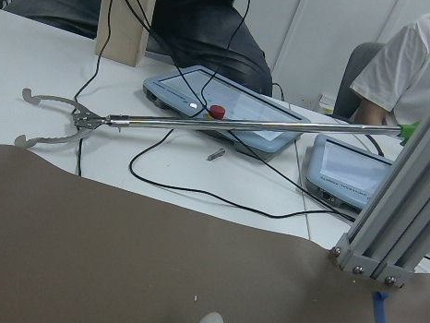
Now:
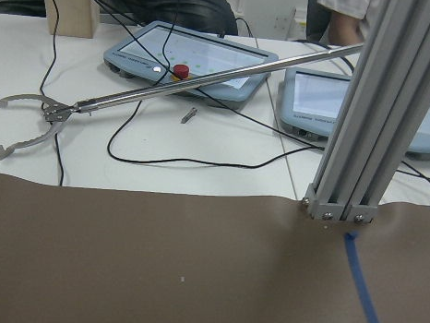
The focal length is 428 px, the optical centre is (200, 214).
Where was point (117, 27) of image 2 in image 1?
[160, 63]
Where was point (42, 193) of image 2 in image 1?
[61, 177]
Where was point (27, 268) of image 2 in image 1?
[29, 246]
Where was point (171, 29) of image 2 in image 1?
[212, 76]
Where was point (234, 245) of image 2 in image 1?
[256, 276]
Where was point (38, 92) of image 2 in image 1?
[72, 99]
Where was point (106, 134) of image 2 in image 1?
[131, 152]
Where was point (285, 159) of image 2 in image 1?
[305, 216]
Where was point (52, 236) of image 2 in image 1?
[63, 222]
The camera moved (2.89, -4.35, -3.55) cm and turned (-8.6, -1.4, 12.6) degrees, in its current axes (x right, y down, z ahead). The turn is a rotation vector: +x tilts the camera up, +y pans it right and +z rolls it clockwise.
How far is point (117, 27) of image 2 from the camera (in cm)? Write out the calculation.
In image 1: (160, 63)
Lens distortion: small
Corrected for the turn = (160, 63) rotated by (8.6, 1.4, -12.6) degrees = (127, 0)
Parallax in y = 0 - 27 = -27 px
Pixels from centre = 0 - 214 = -214 px
Depth = (focal length * move down - pixels from centre * move ahead) / parallax = (428 * (-4.35) - (-214) * (-3.55)) / (-27) = (-1861.8 - 759.7) / (-27) = -2621.5 / (-27) = 97.1 cm
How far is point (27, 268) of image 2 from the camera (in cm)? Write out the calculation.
In image 1: (29, 246)
Lens distortion: small
Corrected for the turn = (29, 246) rotated by (8.6, 1.4, -12.6) degrees = (46, 217)
Parallax in y = 217 - 268 = -51 px
Pixels from centre = 217 - 214 = 3 px
Depth = (focal length * move down - pixels from centre * move ahead) / parallax = (428 * (-4.35) - 3 * (-3.55)) / (-51) = (-1861.8 - (-10.65)) / (-51) = -1851.15 / (-51) = 36.3 cm
